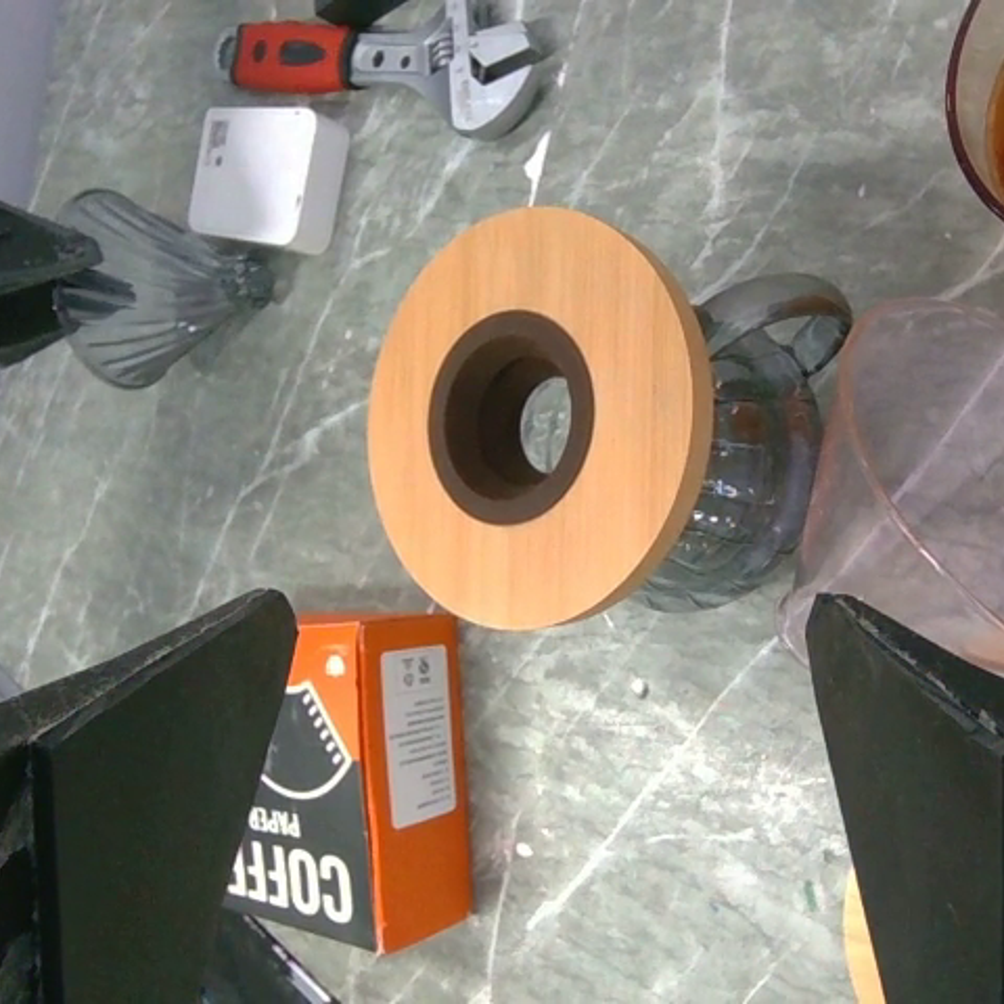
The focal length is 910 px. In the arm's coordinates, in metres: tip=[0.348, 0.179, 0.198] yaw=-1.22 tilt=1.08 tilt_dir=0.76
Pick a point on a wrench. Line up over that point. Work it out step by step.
Wrench: pixel (461, 61)
Where the gripper would land: (907, 588)
Offset right in the picture ≈ -0.182 m
Offset up in the picture ≈ 0.231 m
Picture right, in the arm's axes = (cos(yaw), sin(yaw)) = (cos(-1.22), sin(-1.22)) = (0.344, -0.939)
Picture up, in the arm's axes = (-sin(yaw), cos(yaw)) = (0.939, 0.344)
Move = offset right × picture right + offset up × picture up = -0.182 × (0.344, -0.939) + 0.231 × (0.939, 0.344) = (0.154, 0.250) m
New position = tip + move = (0.348, 0.179) + (0.154, 0.250) = (0.502, 0.429) m
Length of the move = √(0.154² + 0.250²) = 0.294 m
Lined up to begin with (within 0.02 m)? 0.294 ≥ 0.02, so no
